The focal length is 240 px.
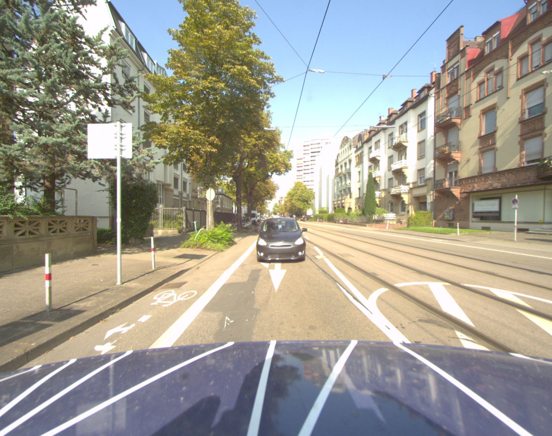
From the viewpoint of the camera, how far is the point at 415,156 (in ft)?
104

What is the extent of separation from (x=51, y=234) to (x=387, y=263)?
10.5 metres

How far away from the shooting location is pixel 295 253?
7444 millimetres

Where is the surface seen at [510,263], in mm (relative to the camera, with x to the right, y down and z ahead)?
(8247, 1587, 8483)

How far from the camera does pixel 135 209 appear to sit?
11.1 m

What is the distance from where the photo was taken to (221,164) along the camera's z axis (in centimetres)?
1383

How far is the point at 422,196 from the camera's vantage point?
102ft

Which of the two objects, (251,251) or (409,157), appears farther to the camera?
(409,157)

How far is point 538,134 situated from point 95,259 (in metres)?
27.9

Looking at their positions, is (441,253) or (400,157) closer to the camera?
(441,253)

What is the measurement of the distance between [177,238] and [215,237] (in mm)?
5879

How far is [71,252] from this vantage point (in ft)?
25.4

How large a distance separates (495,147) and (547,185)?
5.68 meters

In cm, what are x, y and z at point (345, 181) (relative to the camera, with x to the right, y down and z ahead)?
(1675, -886, 5829)

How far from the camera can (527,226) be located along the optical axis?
18.1 metres

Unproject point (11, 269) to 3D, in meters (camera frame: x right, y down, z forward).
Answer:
(-6.65, 1.29, 5.94)

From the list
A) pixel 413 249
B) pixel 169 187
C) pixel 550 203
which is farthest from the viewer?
pixel 169 187

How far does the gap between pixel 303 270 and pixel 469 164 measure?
2490 centimetres

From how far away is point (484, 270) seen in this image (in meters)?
7.04

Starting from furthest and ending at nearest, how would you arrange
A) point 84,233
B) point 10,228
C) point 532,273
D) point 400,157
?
point 400,157 → point 84,233 → point 532,273 → point 10,228

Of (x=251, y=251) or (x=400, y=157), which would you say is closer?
(x=251, y=251)

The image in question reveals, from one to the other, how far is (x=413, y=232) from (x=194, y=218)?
20217 millimetres

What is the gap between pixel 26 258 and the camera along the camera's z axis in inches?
247
